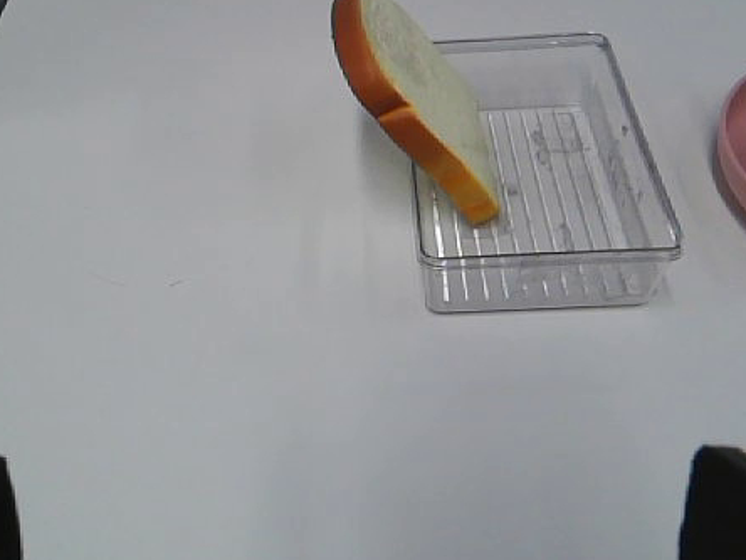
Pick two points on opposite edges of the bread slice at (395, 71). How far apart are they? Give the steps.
Physical span: about 14.1 cm
Edge pixels: (334, 0), (496, 189)
Apparent span = sqrt((496 - 334)^2 + (189 - 0)^2) = 249 px
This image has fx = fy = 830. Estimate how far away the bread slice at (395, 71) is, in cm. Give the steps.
Depth = focal length * physical span / apparent span = 830 * 14.1 / 249 = 47.0 cm
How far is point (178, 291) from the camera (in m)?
0.471
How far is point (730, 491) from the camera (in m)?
0.108
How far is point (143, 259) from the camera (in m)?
0.488
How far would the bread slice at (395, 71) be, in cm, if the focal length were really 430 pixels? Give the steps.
Depth = focal length * physical span / apparent span = 430 * 14.1 / 249 = 24.3 cm
